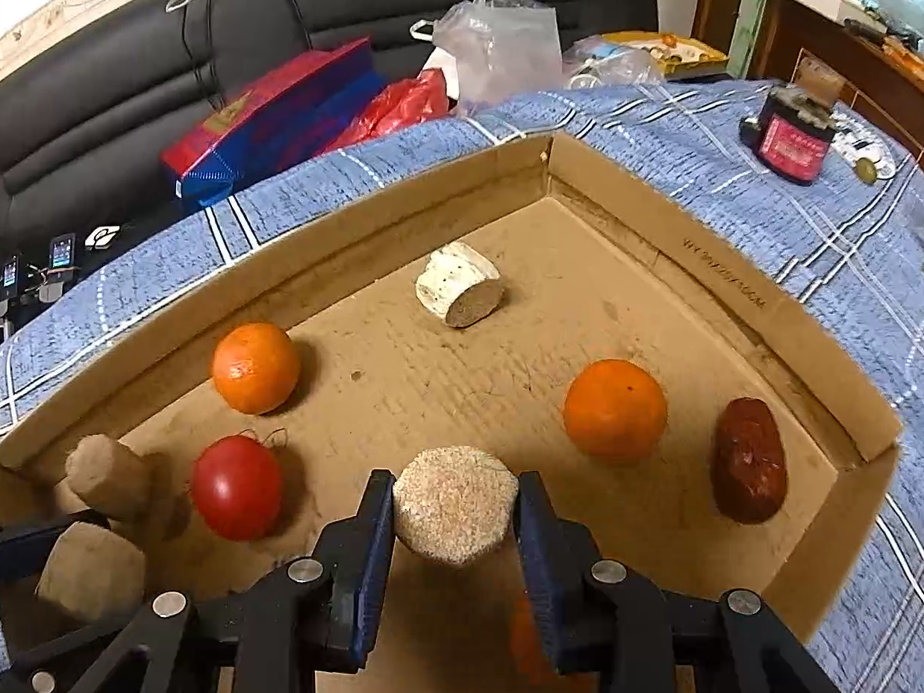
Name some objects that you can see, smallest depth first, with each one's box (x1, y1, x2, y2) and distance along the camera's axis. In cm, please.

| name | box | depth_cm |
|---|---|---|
| red tomato | [191, 435, 281, 541] | 11.9 |
| dried red date | [712, 398, 787, 524] | 11.9 |
| white radish | [416, 242, 504, 328] | 15.4 |
| cardboard box | [161, 38, 385, 206] | 52.7 |
| white plastic bag | [563, 36, 664, 89] | 70.6 |

